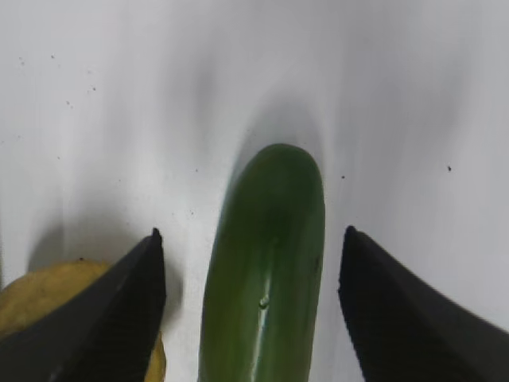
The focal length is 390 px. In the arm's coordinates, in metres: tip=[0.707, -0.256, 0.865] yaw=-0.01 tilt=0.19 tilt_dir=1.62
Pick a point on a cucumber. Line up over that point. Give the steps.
Cucumber: at (266, 270)
Spot straight below the gripper: (252, 236)
Gap right in the picture ~ 0.005 m
Gap up in the picture ~ -0.011 m
Picture right, in the arm's axes = (cos(yaw), sin(yaw)) = (cos(-0.01), sin(-0.01)) = (1.000, -0.010)
Picture up, in the arm's axes = (-sin(yaw), cos(yaw)) = (0.010, 1.000)
Move = gap right * picture right + gap up * picture up = 0.005 * (1.000, -0.010) + (-0.011) * (0.010, 1.000) = (0.005, -0.011) m
Target = tip + move = (0.707, -0.256) + (0.005, -0.011) = (0.712, -0.267) m
Distance to move = sqrt(0.005**2 + (-0.011)**2) = 0.012 m
Already lined up (within 0.02 m)? 0.012 < 0.02, so yes
